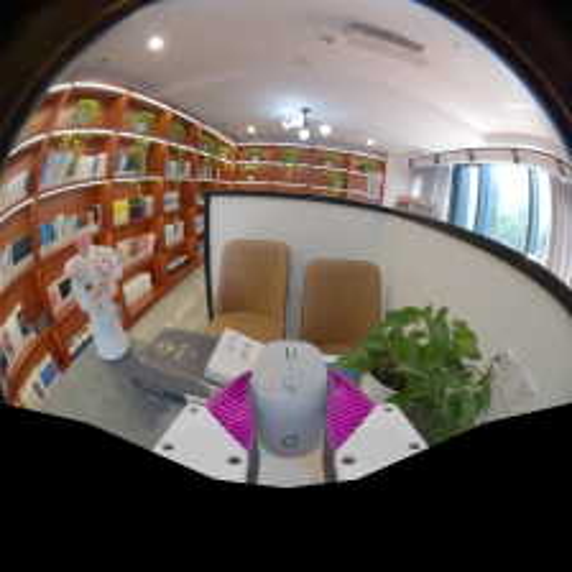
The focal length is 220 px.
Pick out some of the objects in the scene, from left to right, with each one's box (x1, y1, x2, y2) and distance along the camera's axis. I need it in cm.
1. white vase: [89, 306, 130, 360]; 47.5 cm
2. pink flower: [92, 248, 123, 281]; 36.4 cm
3. green potted plant: [130, 135, 151, 194]; 145.4 cm
4. green potted plant: [171, 120, 186, 143]; 193.8 cm
5. white book: [204, 329, 263, 386]; 48.1 cm
6. brown leather chair: [207, 240, 291, 342]; 129.6 cm
7. green potted plant: [240, 163, 260, 181]; 411.6 cm
8. green potted plant: [245, 148, 263, 161]; 398.6 cm
9. ceiling light: [281, 107, 332, 140]; 199.2 cm
10. brown leather chair: [301, 258, 380, 355]; 103.6 cm
11. green potted plant: [322, 153, 337, 169]; 391.4 cm
12. green potted plant: [332, 306, 498, 444]; 27.9 cm
13. green potted plant: [358, 158, 375, 174]; 384.2 cm
14. gray curtain: [411, 166, 452, 220]; 294.1 cm

